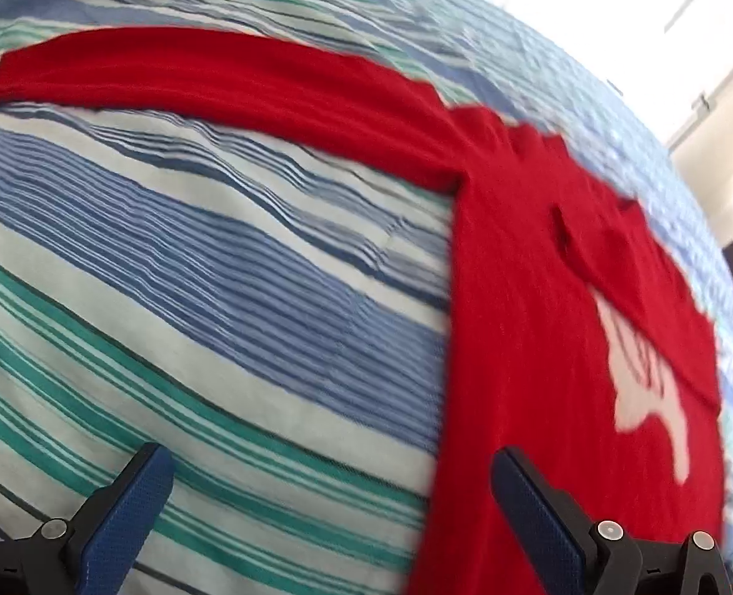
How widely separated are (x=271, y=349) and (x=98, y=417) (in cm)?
6.0

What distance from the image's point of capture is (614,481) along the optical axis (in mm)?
149

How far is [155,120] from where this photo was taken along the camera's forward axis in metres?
0.159

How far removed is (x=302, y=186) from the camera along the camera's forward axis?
0.175 meters

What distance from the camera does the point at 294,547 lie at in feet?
0.310

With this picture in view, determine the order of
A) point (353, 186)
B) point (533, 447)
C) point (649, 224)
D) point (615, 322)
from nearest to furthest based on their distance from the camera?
point (533, 447) → point (353, 186) → point (615, 322) → point (649, 224)

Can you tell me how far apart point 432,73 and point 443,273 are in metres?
0.282

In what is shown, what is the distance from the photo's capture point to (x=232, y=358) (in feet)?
0.375

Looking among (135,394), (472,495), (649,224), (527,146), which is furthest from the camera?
(649,224)

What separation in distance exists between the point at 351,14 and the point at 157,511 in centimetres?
49.5

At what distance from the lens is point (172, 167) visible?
0.146 m

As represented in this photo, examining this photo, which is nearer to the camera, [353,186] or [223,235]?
[223,235]

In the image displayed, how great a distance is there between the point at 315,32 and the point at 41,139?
0.257m

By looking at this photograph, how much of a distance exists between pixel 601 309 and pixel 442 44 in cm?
37.8

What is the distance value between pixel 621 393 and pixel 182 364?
222mm

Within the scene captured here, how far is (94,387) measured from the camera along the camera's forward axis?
90 millimetres

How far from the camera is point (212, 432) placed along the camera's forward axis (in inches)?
3.95

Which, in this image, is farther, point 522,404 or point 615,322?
point 615,322

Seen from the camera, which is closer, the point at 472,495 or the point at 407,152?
the point at 472,495

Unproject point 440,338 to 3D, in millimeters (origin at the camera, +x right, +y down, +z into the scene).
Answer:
(31, 16, 156)

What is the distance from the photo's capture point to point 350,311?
144 mm

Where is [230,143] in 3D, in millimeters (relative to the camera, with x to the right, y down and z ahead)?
(-65, -78, 172)

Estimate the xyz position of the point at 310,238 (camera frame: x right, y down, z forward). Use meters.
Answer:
(-0.023, -0.025, 0.158)
